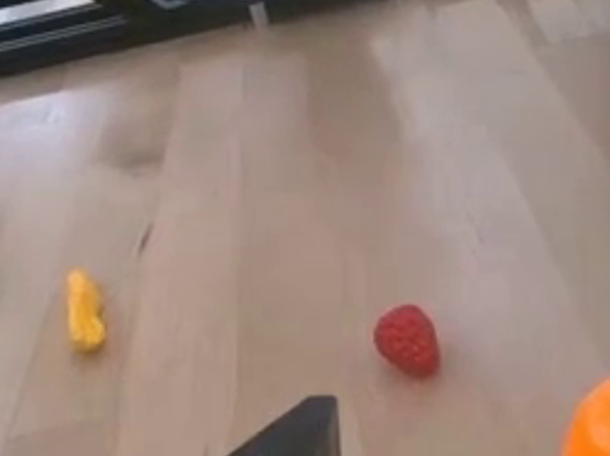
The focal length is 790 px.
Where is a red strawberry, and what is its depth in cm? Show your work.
Position in the image: (403, 330)
Endpoints: (384, 315), (437, 369)
Span in the image = √((437 - 384)² + (369 - 315)²) = 76 px
True span ≈ 2.9 cm
Depth = focal length · true span / span in the image = 790 · 2.9 / 76 = 30.1 cm
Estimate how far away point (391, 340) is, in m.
0.304
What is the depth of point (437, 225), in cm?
38.2
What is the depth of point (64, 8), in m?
0.667
